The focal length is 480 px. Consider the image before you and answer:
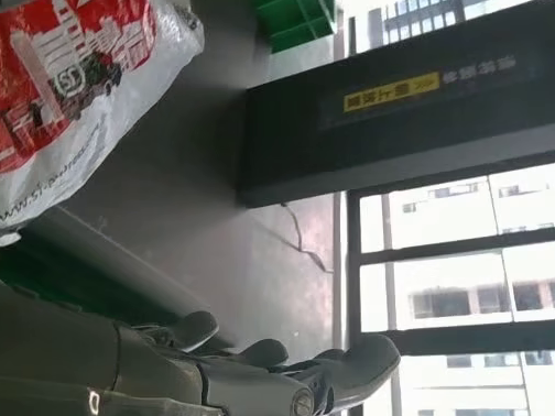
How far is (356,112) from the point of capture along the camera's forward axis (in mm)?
412

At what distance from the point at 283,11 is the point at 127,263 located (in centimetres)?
38.6

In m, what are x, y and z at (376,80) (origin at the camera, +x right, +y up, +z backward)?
(0.086, 0.110, -0.420)

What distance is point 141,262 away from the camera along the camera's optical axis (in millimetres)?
305

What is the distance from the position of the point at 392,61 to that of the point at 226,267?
23.1cm

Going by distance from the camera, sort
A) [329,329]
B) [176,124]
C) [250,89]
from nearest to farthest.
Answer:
[176,124] → [250,89] → [329,329]

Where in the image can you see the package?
[58, 83]

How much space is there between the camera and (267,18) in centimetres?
56.4

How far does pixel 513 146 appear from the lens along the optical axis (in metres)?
0.350

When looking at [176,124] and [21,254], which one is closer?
[21,254]

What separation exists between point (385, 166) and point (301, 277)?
255 millimetres

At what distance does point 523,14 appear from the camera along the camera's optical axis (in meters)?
0.385

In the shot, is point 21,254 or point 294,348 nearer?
point 21,254

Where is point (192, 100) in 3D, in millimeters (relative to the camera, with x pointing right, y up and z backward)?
(-70, 87, -391)

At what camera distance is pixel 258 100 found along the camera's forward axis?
1.556 ft

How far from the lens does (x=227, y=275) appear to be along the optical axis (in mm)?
396

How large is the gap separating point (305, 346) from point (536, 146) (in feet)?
1.164

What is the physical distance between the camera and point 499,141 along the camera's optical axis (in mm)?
348
